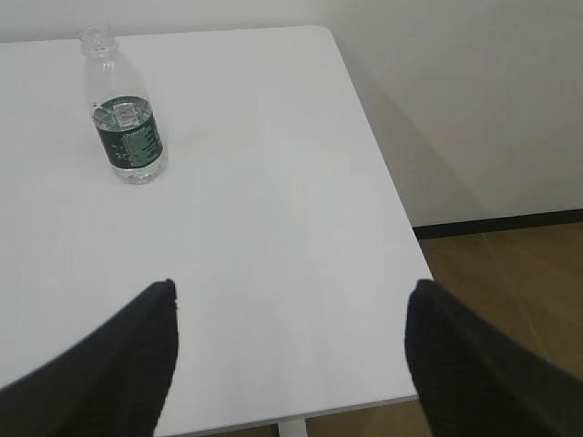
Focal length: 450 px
Q1. camera to the bottle at pixel (123, 113) distance pls
Tell me briefly.
A1. 17.5 inches.

Q2. What depth would a depth sensor at the camera report for the surface at (396, 349)? Tell me briefly.
A2. Approximately 15.9 inches.

Q3. How far is it from the surface at (267, 165) over to the bottle at pixel (123, 113)? Answer in a sentence.
A3. My estimate is 6.8 inches.

Q4. please estimate depth for the surface at (460, 243)
Tell me briefly.
A4. Maybe 55.2 inches.

Q5. What is the direct line distance between the surface at (447, 133) and the surface at (433, 308)? Tell me briefly.
A5. ~38.4 inches

